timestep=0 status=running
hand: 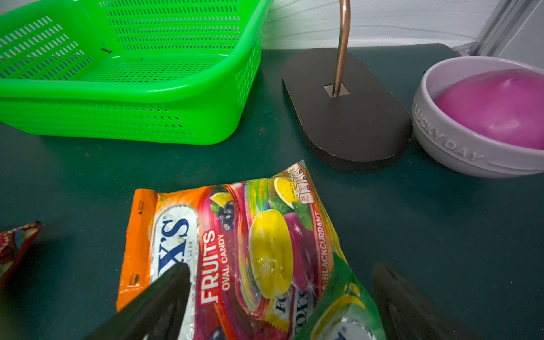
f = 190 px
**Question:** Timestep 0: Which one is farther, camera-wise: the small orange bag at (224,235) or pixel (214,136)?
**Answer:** Pixel (214,136) sits farther back.

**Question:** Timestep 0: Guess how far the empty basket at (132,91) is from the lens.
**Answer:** Depth: 16.4 centimeters.

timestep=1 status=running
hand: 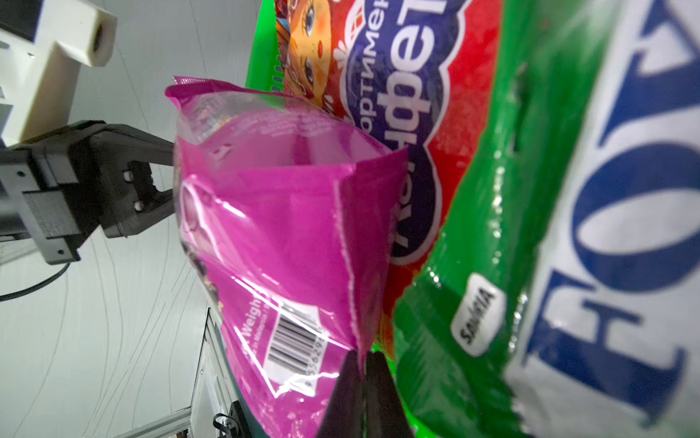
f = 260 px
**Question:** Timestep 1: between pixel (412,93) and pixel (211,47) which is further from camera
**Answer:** Pixel (211,47) is deeper.

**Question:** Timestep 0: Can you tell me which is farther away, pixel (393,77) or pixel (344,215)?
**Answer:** Pixel (393,77), I'd say.

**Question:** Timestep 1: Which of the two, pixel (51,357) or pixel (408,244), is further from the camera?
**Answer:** Pixel (51,357) is further away.

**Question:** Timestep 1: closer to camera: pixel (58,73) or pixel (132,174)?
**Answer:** Pixel (58,73) sits closer.

